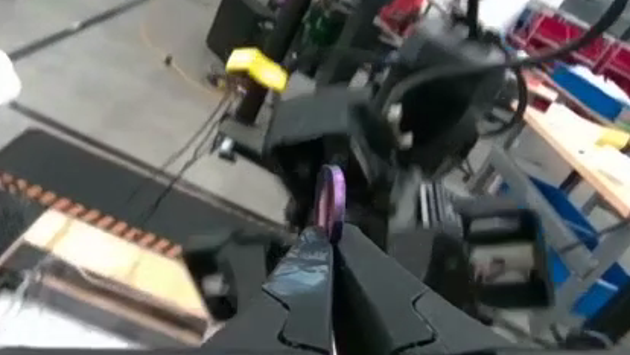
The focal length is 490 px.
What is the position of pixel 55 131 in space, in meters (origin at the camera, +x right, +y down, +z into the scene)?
(-1.324, -0.232, 2.409)

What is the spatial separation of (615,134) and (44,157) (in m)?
3.089

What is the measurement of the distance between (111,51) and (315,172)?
11.837 feet

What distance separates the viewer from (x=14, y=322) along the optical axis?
1.967ft

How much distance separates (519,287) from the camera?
0.243m

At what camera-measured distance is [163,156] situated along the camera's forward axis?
2.693 meters

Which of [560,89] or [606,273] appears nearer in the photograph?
[606,273]

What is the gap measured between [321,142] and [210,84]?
12.117ft

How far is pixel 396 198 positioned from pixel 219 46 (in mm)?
4077

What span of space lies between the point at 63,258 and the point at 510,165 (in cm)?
280.8

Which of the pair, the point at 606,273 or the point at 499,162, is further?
the point at 499,162

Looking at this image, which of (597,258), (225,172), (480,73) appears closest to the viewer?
(480,73)

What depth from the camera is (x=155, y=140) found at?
2772 mm

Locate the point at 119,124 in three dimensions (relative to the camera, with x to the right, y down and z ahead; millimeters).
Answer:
(-1120, -304, 2736)

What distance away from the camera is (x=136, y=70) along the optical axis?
3359 mm

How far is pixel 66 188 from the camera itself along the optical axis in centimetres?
202.9

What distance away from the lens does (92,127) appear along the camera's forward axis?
257.8 centimetres

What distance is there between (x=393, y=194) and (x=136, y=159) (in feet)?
8.141

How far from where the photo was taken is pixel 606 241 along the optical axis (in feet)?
7.224

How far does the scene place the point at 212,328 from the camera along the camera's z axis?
739mm

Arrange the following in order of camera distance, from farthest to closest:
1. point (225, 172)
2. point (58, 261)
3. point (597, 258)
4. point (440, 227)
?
1. point (225, 172)
2. point (597, 258)
3. point (58, 261)
4. point (440, 227)

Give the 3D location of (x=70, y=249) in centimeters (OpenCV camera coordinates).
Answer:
(-37.9, 11.1, 73.7)

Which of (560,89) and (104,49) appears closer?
(104,49)
